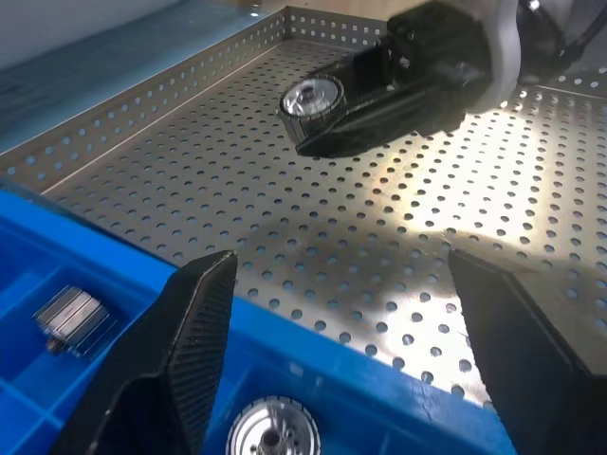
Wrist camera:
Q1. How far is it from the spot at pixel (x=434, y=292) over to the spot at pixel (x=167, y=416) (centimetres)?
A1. Approx. 19.2 cm.

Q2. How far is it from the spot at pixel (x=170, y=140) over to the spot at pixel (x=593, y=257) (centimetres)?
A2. Approx. 35.4 cm.

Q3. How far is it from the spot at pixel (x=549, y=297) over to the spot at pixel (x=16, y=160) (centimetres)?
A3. Approx. 35.5 cm.

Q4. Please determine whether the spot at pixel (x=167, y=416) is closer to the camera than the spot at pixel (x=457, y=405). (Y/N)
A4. Y.

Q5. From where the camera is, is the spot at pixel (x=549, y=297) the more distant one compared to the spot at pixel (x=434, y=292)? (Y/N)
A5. N.

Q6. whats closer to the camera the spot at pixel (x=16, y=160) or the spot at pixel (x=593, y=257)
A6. The spot at pixel (x=593, y=257).

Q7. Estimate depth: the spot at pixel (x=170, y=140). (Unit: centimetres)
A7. Approx. 35.8 cm.

